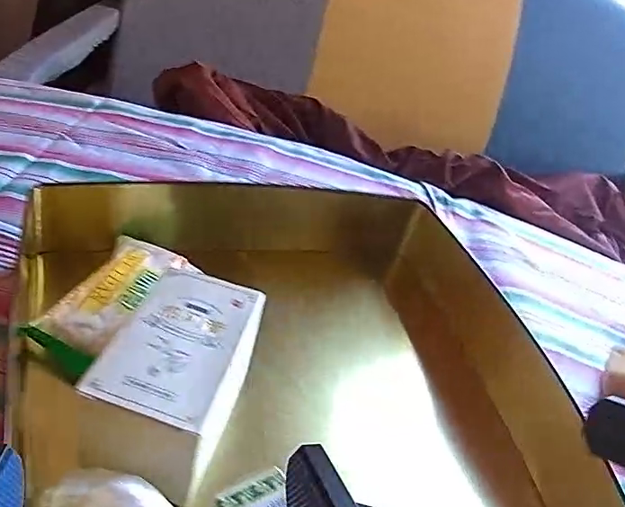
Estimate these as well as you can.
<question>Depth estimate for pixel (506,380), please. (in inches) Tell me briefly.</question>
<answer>Depth: 12.7 inches.</answer>
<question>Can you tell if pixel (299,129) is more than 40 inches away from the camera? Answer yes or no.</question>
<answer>no</answer>
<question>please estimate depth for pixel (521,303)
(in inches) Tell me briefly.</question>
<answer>17.7 inches or so.</answer>
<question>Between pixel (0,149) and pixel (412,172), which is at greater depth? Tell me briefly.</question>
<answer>Pixel (412,172) is further.</answer>
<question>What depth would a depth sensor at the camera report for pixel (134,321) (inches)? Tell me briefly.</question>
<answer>It's 8.9 inches away.</answer>
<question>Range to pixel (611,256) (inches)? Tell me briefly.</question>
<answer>25.5 inches.</answer>
